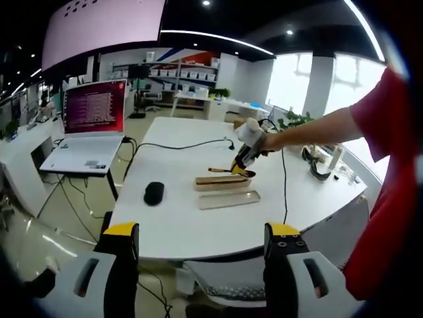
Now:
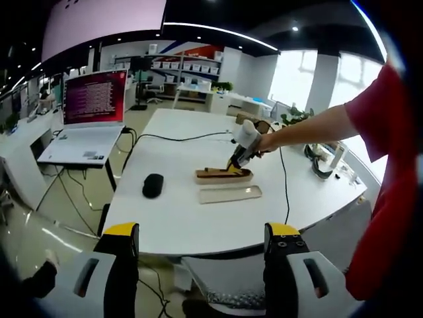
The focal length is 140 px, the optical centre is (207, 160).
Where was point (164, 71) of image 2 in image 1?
[161, 78]
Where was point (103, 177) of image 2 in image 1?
[104, 186]
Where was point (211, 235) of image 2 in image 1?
[212, 239]
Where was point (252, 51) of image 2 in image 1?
[248, 56]
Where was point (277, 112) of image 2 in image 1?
[274, 117]
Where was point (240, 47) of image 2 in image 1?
[236, 53]
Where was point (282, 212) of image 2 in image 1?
[280, 216]
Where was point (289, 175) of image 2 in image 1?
[288, 179]
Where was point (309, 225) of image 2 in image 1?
[308, 227]
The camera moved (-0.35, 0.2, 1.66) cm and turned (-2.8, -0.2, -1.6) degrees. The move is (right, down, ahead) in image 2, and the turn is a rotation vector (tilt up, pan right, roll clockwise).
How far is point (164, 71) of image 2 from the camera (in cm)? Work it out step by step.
In image 1: (161, 78)
Lens distortion: too large to triangulate
Depth ≈ 472.5 cm
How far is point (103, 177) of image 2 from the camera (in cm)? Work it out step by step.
In image 1: (104, 186)
Lens distortion: too large to triangulate
Depth ≈ 136.9 cm
